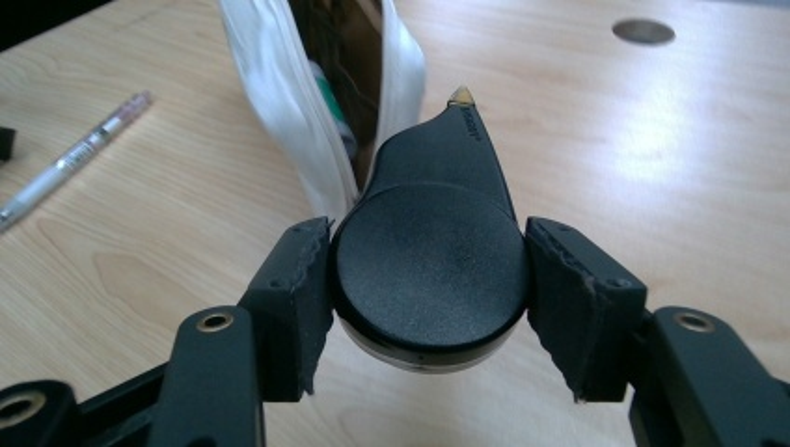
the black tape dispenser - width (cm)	4.4
